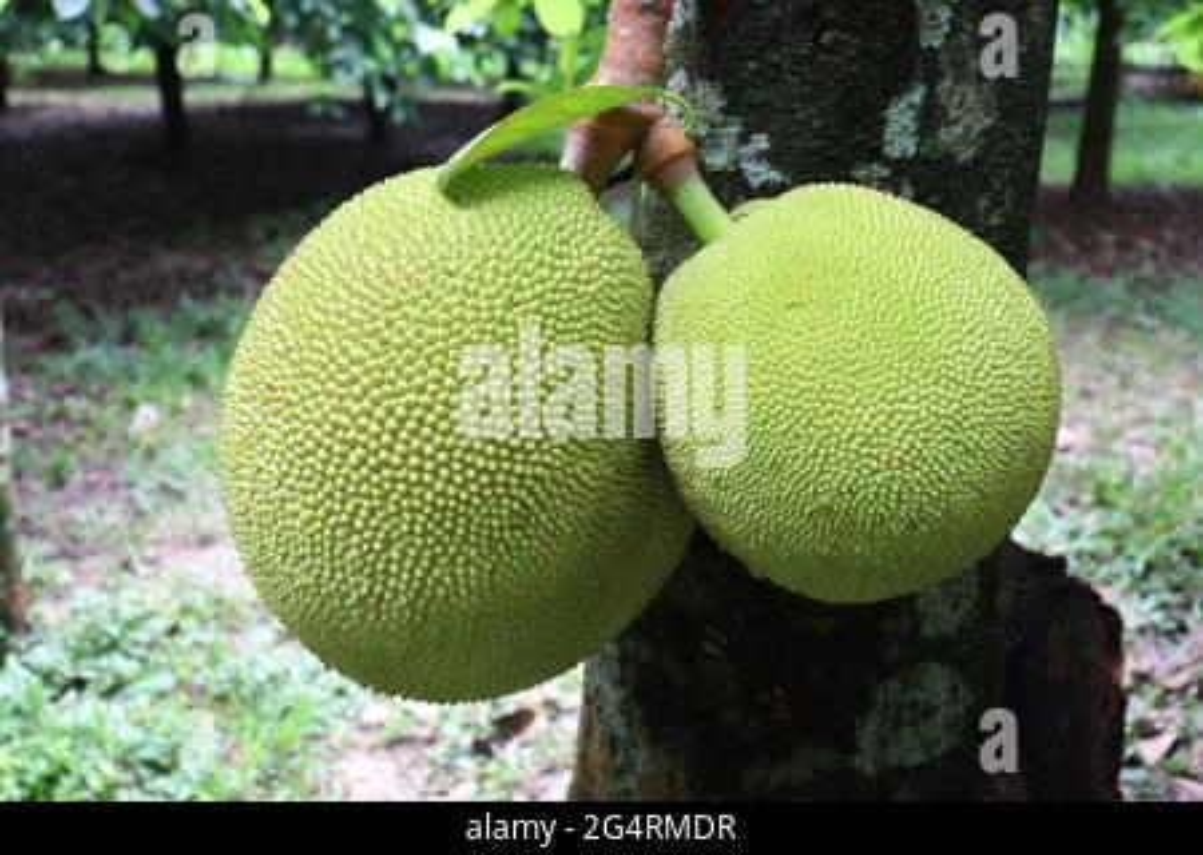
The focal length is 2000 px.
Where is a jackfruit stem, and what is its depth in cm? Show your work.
Pixel: (699, 209)
Endpoints: (677, 183), (723, 233)
Size in pixels = sqrt((723 - 677)^2 + (233 - 183)^2) = 68 px
Physical size: about 4.4 cm
Depth = focal length * physical size / size in pixels = 2000 * 4.4 / 68 = 129.4 cm
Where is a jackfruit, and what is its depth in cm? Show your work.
Pixel: (407, 460)
Endpoints: (434, 172), (445, 701)
Size in pixels = sqrt((445 - 434)^2 + (701 - 172)^2) = 529 px
Physical size: about 31.4 cm
Depth = focal length * physical size / size in pixels = 2000 * 31.4 / 529 = 118.7 cm
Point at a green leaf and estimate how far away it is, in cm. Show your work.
Pixel: (546, 121)
Endpoints: (439, 172), (677, 94)
Size in pixels = sqrt((677 - 439)^2 + (172 - 94)^2) = 250 px
Physical size: about 15.2 cm
Depth = focal length * physical size / size in pixels = 2000 * 15.2 / 250 = 121.6 cm
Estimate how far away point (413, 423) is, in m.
1.158
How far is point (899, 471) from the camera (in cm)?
114.4
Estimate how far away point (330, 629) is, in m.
1.207
